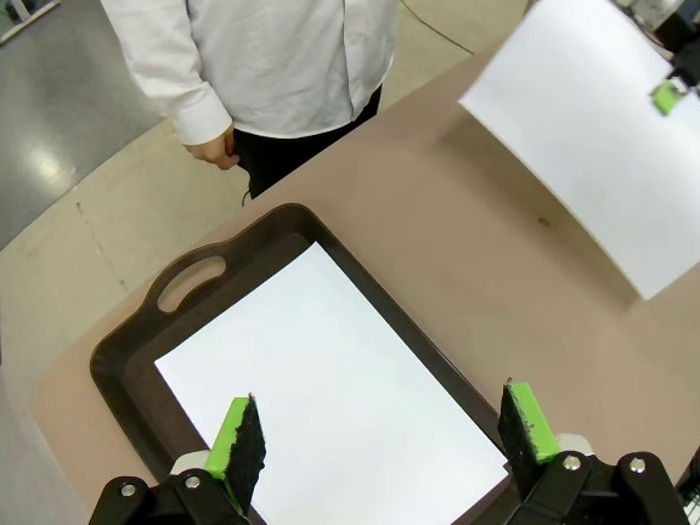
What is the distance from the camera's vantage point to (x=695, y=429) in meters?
0.398

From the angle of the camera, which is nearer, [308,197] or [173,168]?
[308,197]

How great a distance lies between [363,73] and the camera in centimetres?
60.4

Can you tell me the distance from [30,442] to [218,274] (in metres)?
1.295

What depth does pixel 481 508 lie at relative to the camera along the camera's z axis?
1.213 ft

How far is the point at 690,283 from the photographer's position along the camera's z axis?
46.9cm

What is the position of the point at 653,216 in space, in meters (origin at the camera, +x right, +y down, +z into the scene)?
(0.306, -0.046, 0.368)

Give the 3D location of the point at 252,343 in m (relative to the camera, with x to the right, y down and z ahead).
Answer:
(-0.097, 0.080, 0.422)

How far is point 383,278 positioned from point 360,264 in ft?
0.127

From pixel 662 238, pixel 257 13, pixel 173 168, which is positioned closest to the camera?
pixel 662 238

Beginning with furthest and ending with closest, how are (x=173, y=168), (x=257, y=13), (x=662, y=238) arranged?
(x=173, y=168) → (x=257, y=13) → (x=662, y=238)

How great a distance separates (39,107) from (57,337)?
1.160 metres

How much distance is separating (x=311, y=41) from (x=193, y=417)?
465 millimetres

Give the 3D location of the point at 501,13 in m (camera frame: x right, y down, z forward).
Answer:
(0.778, -1.283, 1.925)

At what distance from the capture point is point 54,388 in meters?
0.397

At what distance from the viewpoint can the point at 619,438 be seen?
398 millimetres

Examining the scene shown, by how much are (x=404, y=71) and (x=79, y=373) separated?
1681 mm

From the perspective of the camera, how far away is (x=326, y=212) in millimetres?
483

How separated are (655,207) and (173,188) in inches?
57.28

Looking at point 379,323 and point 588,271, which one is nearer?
point 379,323

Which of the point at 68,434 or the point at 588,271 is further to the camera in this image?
the point at 588,271

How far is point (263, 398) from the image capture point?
40.3cm

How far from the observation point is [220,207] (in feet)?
4.713
